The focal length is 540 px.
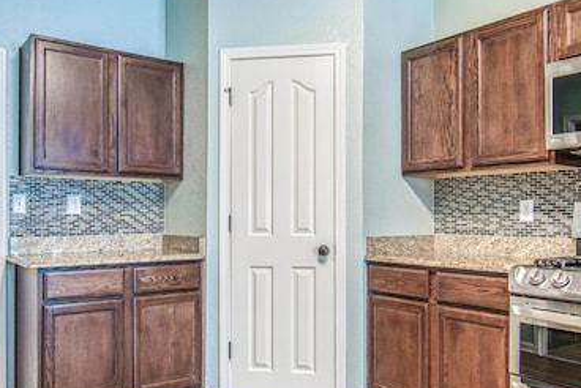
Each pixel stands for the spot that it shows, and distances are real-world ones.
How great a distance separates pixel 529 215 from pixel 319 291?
1.25m

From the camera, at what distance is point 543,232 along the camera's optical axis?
2.98 m

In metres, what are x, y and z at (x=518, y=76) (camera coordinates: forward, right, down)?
(2.78, 1.15, -0.59)

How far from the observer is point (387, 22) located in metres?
3.34

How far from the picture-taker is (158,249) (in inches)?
146

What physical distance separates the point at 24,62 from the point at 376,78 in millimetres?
2079

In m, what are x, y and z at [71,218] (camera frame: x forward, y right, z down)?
(3.41, -1.39, 0.16)

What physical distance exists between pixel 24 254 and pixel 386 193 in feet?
7.22

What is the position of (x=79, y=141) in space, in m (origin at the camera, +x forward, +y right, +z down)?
(3.18, -1.24, -0.31)

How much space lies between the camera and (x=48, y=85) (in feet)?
10.1

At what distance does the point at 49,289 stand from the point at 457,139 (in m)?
2.32

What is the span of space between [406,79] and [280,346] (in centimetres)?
177

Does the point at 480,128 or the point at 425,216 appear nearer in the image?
the point at 480,128

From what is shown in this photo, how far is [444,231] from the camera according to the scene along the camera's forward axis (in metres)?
3.48

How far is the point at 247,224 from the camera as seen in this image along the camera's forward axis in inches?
127

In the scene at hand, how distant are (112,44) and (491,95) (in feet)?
7.94

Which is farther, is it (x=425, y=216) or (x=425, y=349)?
(x=425, y=216)

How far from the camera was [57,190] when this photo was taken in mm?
3362

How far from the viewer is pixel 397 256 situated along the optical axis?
317 centimetres

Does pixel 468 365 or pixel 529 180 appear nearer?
pixel 468 365

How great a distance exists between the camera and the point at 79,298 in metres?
2.85
